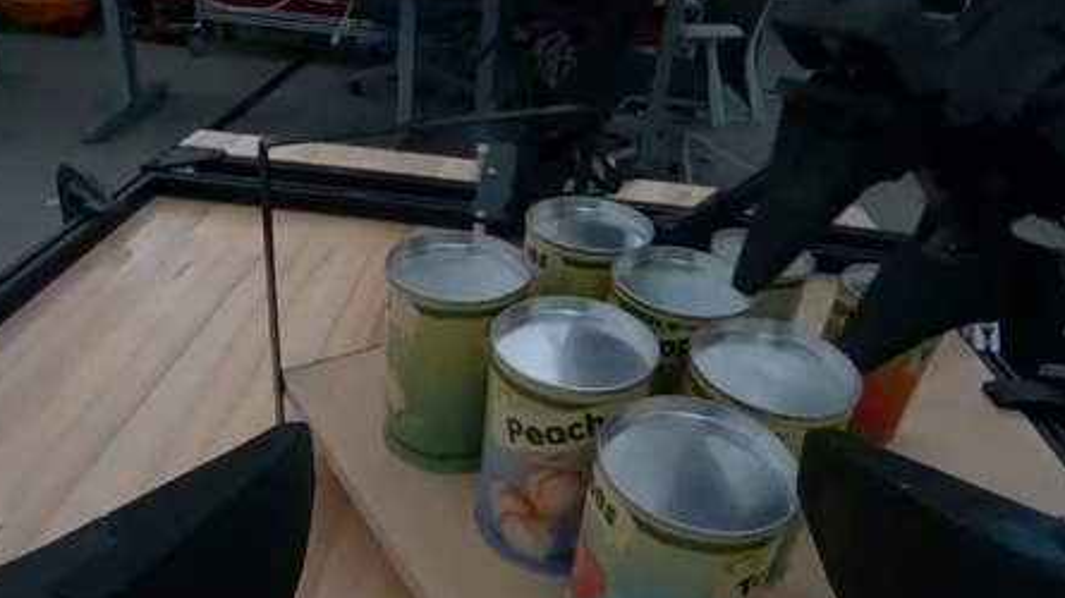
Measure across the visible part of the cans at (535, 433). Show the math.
True span ≈ 11.7 cm
Edges: (486, 542), (596, 301)
Apparent span = √((596 - 486)² + (542 - 301)²) = 265 px
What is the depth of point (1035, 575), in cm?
6.7
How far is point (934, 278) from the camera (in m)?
0.324
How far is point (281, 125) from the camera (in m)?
3.338
